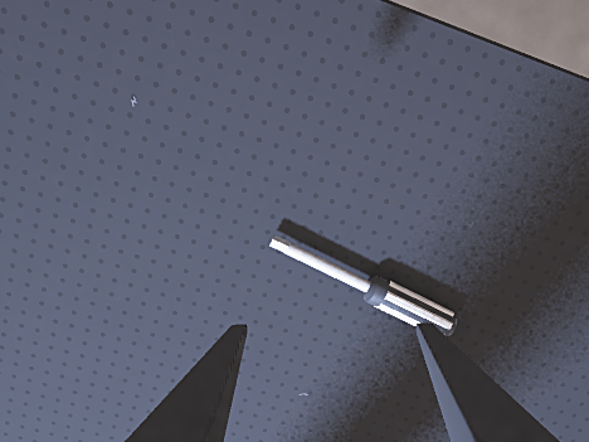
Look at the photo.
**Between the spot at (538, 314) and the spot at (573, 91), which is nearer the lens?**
spot at (573, 91)

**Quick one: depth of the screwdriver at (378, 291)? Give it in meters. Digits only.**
0.278

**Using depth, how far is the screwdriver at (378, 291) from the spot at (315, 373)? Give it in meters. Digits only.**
0.080

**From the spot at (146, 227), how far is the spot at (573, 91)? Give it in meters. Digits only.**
0.255

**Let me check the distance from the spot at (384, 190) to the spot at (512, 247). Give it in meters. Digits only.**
0.088

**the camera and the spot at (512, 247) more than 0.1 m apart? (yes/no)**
Yes

